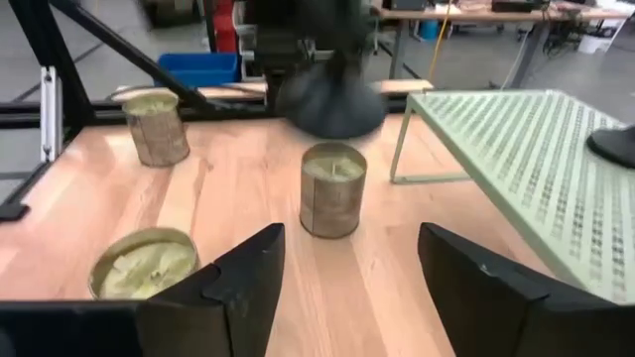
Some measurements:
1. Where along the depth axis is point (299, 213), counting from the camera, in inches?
16.5
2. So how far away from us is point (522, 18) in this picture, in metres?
2.033
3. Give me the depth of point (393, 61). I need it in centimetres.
255.5
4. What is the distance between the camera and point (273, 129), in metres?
0.592
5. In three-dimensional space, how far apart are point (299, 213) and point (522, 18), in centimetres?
235.5
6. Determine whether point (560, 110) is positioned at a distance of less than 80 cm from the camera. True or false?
True.
